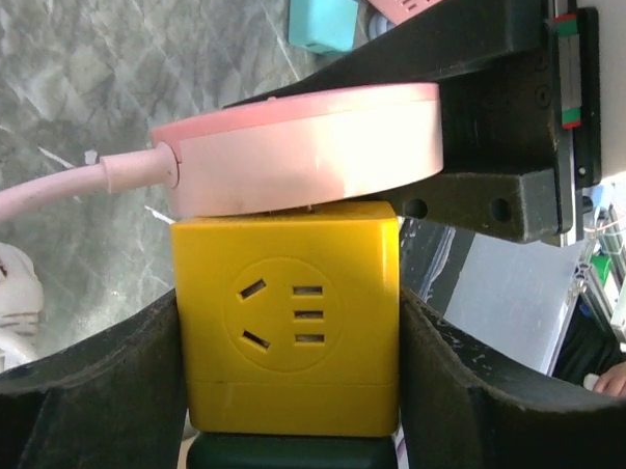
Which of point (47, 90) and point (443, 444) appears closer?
point (443, 444)

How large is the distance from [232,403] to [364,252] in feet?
0.180

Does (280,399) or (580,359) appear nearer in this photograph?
(280,399)

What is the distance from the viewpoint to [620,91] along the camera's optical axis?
11.6 cm

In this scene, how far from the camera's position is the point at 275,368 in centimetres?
11.9

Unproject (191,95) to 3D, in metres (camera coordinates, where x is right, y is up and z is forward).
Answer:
(-0.069, 0.079, 0.256)

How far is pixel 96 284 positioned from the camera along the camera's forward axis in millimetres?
237

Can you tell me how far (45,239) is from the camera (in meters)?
0.217

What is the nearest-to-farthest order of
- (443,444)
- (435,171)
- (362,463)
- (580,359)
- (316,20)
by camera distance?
1. (443,444)
2. (362,463)
3. (435,171)
4. (316,20)
5. (580,359)

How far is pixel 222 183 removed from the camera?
12.2 centimetres

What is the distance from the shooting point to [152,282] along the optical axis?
0.844 feet

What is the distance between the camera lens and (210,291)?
0.386 feet

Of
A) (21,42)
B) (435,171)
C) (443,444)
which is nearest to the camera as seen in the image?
(443,444)

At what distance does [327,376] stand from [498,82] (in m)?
0.102

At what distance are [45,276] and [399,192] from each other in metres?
0.176

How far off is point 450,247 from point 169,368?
40.0 centimetres

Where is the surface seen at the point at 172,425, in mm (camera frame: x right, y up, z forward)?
(-35, -48, 112)

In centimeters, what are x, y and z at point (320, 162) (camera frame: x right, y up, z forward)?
(0.2, 1.9, 12.1)

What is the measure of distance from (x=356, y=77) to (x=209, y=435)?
0.406ft

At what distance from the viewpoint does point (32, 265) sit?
0.196 m

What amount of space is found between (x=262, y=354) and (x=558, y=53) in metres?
0.112

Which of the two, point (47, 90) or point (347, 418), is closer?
point (347, 418)

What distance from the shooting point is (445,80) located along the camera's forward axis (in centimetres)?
16.1
